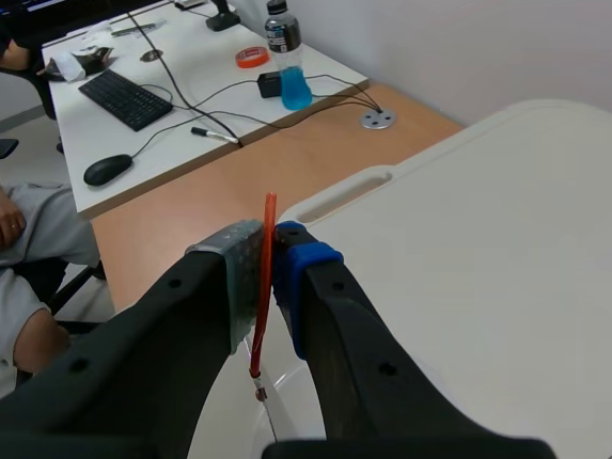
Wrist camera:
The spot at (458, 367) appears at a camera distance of 27.2 cm.
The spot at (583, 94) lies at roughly 56.8 cm from the camera.
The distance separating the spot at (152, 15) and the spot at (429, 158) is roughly 158.7 cm.
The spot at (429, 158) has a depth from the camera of 41.6 cm.
